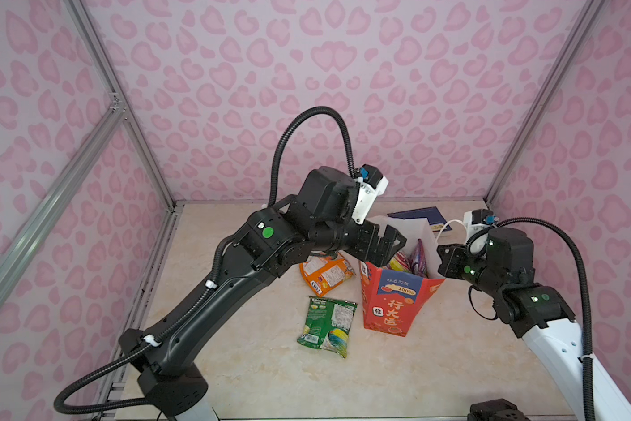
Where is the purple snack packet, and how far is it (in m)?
(418, 264), 0.843 m
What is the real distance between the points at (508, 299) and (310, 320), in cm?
51.2
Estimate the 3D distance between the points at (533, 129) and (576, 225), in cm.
31.7
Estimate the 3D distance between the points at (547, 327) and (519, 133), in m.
0.784
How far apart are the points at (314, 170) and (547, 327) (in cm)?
40.4
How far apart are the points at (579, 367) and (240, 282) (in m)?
0.462
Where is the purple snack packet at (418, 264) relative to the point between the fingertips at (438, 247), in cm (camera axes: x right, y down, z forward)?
-2.3, 4.6, 7.8
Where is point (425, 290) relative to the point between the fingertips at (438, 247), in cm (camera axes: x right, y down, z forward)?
-3.8, 9.4, -2.3
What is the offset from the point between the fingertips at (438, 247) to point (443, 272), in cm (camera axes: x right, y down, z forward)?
-2.7, 4.4, -9.8
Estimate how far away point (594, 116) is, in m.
0.829
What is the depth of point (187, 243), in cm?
111.7
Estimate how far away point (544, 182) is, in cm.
100.0
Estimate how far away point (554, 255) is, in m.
0.969
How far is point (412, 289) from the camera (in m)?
0.753
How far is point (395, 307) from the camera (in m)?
0.815
